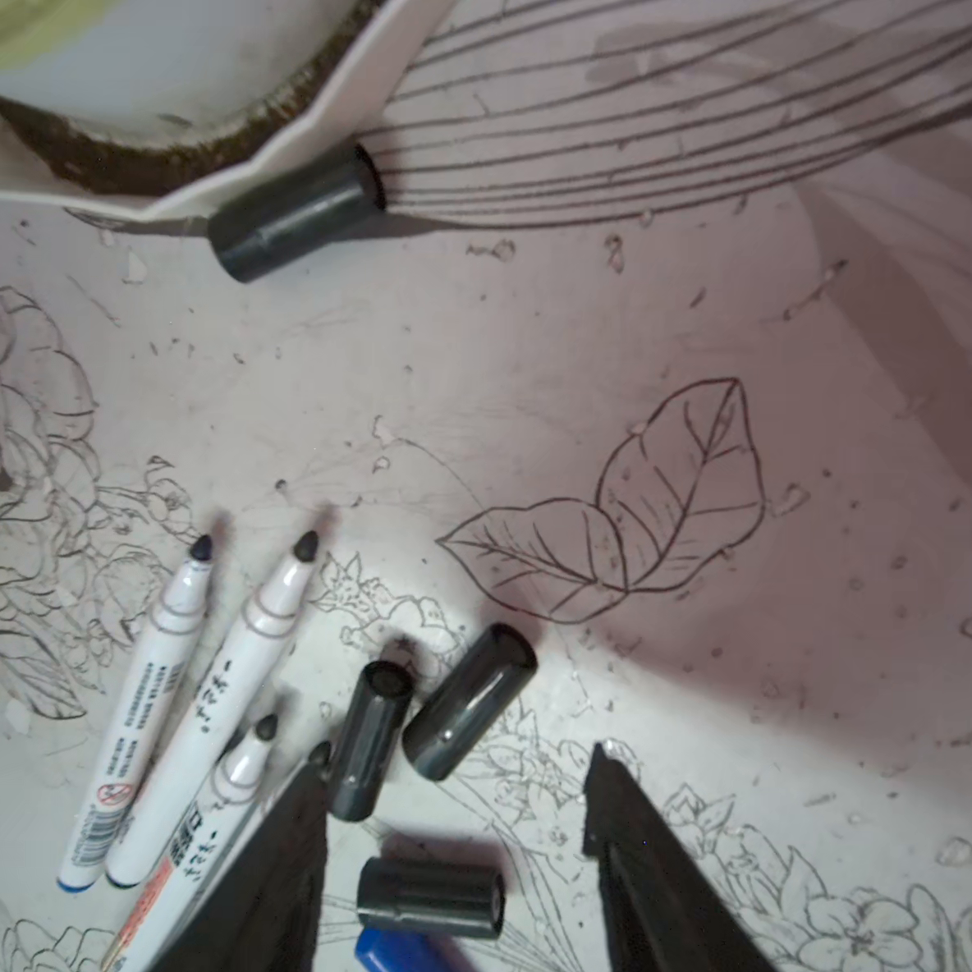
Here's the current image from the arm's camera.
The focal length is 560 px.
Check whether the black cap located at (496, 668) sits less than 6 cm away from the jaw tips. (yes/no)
yes

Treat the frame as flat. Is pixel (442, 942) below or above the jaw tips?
below

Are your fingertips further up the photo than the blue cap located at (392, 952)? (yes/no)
yes

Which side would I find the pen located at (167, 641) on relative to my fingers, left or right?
left

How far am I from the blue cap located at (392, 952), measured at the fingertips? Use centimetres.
7.6 cm

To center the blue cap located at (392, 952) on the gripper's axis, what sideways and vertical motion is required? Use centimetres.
left: 1.5 cm and down: 7.3 cm

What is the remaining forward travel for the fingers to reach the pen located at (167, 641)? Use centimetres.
4.5 cm

